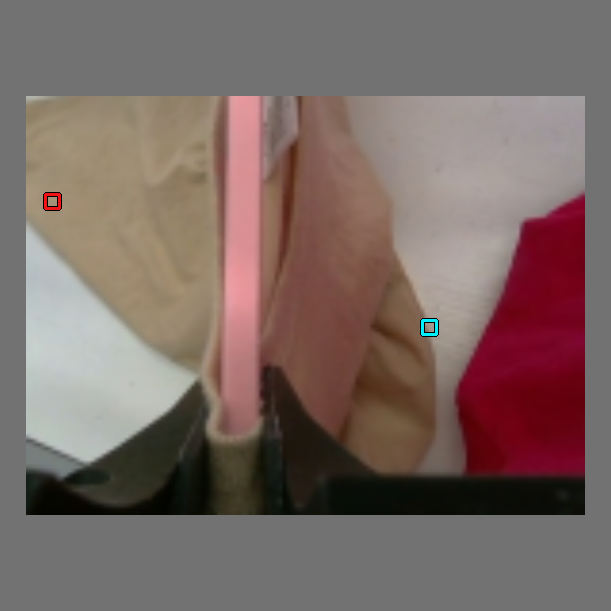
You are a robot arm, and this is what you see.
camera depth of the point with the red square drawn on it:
18.3 inches
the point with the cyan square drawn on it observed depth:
14.9 inches
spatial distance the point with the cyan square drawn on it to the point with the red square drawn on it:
13.0 inches
